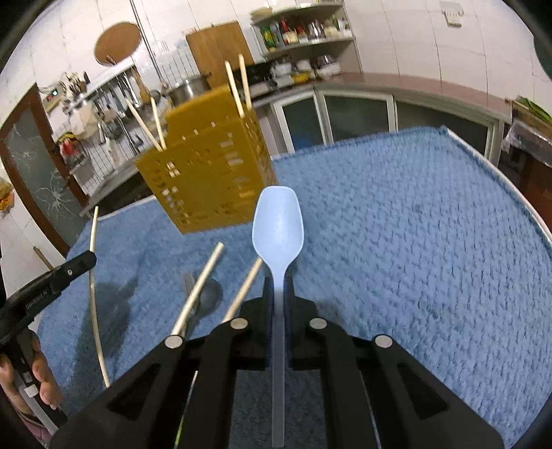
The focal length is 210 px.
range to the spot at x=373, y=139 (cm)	35
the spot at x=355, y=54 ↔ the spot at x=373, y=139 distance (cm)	148
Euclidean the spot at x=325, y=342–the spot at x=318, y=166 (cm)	30
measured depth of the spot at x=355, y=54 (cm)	115
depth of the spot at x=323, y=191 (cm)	28
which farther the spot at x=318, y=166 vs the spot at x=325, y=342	spot at x=318, y=166
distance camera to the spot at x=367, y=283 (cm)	17
